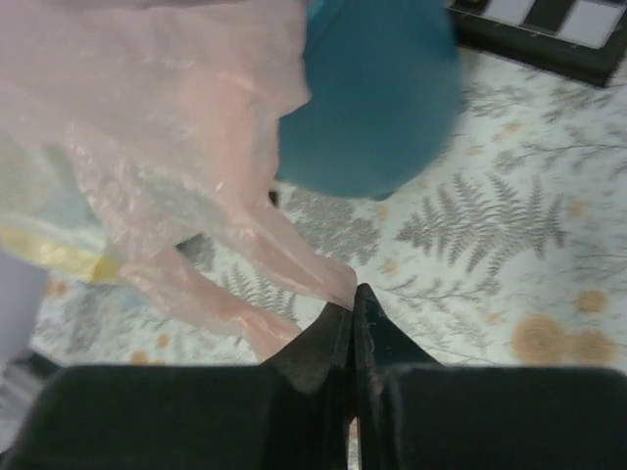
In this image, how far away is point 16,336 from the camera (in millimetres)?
773

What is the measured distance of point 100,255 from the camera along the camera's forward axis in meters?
0.426

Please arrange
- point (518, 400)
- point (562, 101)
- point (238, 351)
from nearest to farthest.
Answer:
point (518, 400) → point (562, 101) → point (238, 351)

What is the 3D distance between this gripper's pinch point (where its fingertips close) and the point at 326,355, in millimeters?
67

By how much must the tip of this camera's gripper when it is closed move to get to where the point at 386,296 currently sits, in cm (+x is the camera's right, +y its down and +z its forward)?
(6.0, 4.2, 27.8)

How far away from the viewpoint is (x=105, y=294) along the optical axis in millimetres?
655

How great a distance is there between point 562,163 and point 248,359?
1.290ft

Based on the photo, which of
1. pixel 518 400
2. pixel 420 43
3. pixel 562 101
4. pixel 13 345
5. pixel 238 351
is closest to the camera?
pixel 518 400

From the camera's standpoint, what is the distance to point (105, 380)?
0.113 ft

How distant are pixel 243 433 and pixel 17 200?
1.546 feet

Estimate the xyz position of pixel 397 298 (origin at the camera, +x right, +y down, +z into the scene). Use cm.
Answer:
(8.5, 6.4, 42.0)

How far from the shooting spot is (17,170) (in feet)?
1.341

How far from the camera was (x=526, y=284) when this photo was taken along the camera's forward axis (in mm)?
359

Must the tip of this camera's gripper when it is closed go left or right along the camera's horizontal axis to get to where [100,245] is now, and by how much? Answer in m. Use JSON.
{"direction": "left", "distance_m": 0.217}

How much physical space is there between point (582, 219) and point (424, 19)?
0.214m

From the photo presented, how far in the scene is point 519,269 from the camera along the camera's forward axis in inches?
14.31

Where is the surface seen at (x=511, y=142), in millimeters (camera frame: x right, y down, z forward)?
(188, -88, 384)

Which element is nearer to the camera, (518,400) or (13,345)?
(518,400)

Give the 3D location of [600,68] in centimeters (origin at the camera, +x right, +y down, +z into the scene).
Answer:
(23.4, -13.7, 32.2)

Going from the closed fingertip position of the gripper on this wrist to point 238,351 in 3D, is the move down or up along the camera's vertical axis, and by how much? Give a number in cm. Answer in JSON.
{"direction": "down", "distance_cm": 11.8}

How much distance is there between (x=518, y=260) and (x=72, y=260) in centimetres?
41.7

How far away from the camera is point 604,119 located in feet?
1.131

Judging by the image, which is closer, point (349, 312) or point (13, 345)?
point (349, 312)

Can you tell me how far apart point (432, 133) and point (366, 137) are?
90 mm

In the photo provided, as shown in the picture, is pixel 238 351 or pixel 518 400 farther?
pixel 238 351

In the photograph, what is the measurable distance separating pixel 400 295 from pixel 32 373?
643 millimetres

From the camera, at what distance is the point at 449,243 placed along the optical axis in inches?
15.77
